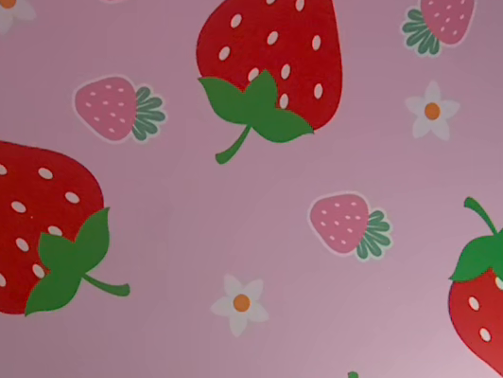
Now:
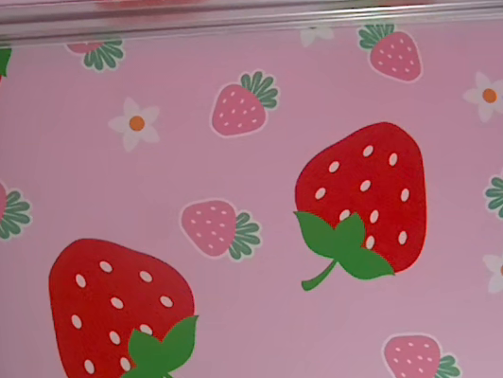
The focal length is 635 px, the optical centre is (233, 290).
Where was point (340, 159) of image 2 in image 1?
[242, 11]
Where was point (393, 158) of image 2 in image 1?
[300, 2]
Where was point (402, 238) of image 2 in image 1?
[317, 91]
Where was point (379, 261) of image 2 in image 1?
[296, 120]
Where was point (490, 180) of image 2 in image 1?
[406, 13]
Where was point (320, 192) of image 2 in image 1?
[223, 52]
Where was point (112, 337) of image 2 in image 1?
[20, 244]
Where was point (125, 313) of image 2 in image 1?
[29, 216]
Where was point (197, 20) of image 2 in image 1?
out of view
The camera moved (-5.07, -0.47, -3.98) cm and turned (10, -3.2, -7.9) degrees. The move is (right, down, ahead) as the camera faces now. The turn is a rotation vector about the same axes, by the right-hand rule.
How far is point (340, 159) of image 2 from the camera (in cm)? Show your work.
Same point in image 1: (242, 11)
Lens distortion: small, but non-square pixels can throw off triangulation
Depth by eye ≈ 78.1 cm
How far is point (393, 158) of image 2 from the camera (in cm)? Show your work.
Same point in image 1: (300, 2)
Lens distortion: small, but non-square pixels can throw off triangulation
Depth by eye ≈ 78.6 cm
